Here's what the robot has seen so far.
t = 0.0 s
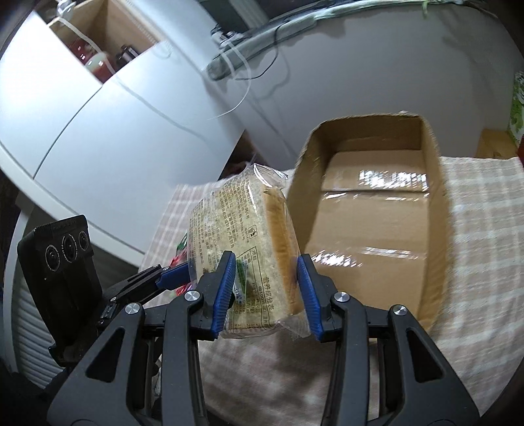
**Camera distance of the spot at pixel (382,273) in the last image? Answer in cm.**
The distance between the lens and the spot at pixel (382,273) in the last image is 18.0 centimetres.

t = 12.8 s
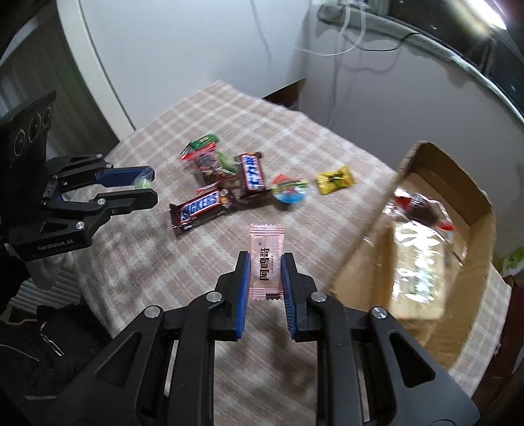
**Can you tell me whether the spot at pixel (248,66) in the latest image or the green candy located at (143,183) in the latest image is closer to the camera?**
For the spot at pixel (248,66) in the latest image versus the green candy located at (143,183) in the latest image, closer to the camera is the green candy located at (143,183) in the latest image.

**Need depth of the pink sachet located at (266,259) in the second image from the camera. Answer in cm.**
The pink sachet located at (266,259) in the second image appears at a camera distance of 12.2 centimetres.

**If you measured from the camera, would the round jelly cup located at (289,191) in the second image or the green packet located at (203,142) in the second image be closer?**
Between the round jelly cup located at (289,191) in the second image and the green packet located at (203,142) in the second image, the one that comes first in depth is the round jelly cup.

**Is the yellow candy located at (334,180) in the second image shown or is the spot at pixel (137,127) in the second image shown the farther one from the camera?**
Of the yellow candy located at (334,180) in the second image shown and the spot at pixel (137,127) in the second image shown, the more distant from the viewpoint is the spot at pixel (137,127) in the second image shown.

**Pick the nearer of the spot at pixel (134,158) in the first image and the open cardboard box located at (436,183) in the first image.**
Of the spot at pixel (134,158) in the first image and the open cardboard box located at (436,183) in the first image, the camera is closer to the open cardboard box located at (436,183) in the first image.

